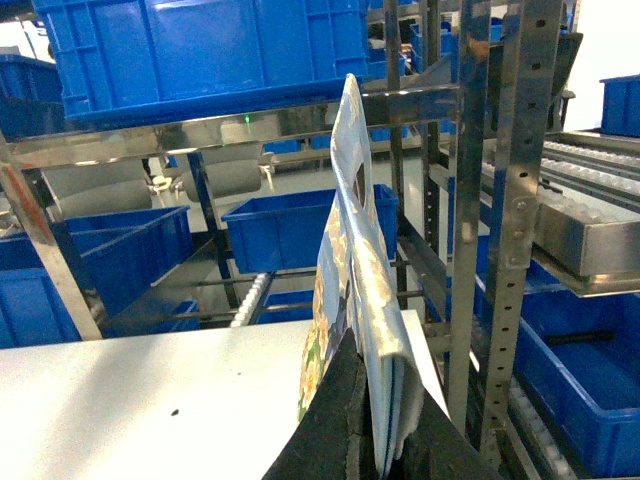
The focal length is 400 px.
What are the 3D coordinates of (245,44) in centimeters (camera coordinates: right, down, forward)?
(-10.3, -26.1, 50.3)

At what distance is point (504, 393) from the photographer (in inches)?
31.70

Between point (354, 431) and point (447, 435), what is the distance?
0.050 feet

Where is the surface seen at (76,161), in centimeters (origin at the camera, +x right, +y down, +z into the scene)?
(-35.3, -12.5, 55.8)

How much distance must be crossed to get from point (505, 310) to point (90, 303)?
73.3cm

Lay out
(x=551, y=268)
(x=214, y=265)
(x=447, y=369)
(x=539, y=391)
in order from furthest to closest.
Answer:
1. (x=214, y=265)
2. (x=539, y=391)
3. (x=447, y=369)
4. (x=551, y=268)

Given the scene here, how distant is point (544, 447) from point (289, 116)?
2.803 feet

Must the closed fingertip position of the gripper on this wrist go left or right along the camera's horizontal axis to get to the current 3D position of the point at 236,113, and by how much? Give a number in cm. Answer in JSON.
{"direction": "left", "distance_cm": 12.8}

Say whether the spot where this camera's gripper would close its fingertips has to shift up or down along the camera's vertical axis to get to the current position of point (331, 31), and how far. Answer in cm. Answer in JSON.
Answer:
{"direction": "up", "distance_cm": 29.5}

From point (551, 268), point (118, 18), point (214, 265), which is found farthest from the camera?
point (214, 265)

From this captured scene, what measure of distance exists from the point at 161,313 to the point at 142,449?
1.676 feet

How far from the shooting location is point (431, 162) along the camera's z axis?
1.21 metres

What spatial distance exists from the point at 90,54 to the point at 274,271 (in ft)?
2.46

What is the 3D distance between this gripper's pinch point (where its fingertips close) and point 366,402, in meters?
0.02

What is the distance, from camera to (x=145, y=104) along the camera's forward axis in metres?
0.51

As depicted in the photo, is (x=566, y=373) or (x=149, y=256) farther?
(x=149, y=256)

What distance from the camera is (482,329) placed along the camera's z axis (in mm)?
770

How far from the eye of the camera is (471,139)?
1.775ft

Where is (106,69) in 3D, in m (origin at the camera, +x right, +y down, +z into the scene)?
(-0.287, -0.235, 0.516)

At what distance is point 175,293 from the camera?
1.06 m

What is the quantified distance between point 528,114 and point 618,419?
1.835ft

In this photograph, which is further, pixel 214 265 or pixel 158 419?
pixel 214 265

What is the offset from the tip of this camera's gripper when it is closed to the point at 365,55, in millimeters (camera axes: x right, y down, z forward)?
(41, -274, 412)

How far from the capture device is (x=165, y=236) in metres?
1.20

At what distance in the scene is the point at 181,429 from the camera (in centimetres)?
52.2

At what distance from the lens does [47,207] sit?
622mm

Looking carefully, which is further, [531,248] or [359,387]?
[531,248]
